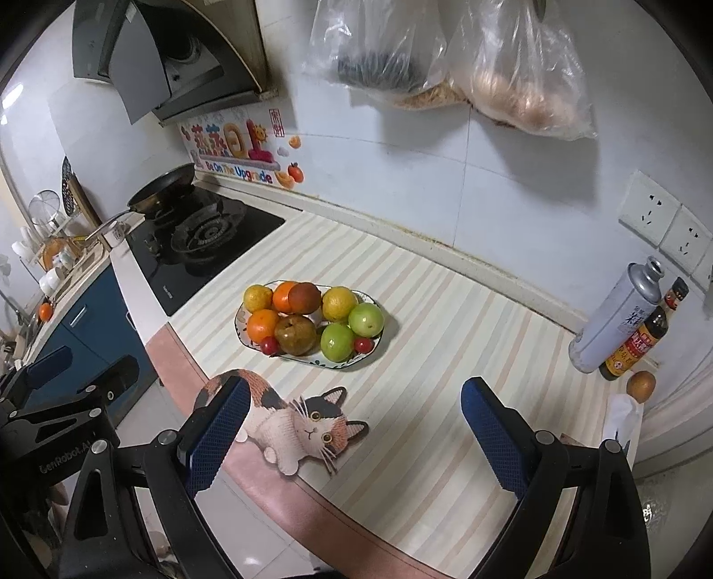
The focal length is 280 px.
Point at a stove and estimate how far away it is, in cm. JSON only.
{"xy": [182, 246], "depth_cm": 67.2}
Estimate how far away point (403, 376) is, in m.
0.423
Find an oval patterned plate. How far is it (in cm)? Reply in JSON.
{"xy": [315, 356], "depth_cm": 44.5}
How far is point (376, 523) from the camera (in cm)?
28.4
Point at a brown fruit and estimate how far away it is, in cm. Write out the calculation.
Pixel: (305, 296)
Edge pixels: (288, 298), (321, 298)
Span in pixels = 321 - 288 = 33 px
Real span ~ 5.4 cm
Depth = focal length * real span / span in pixels = 280 * 5.4 / 33 = 45.8 cm
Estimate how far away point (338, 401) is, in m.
0.406
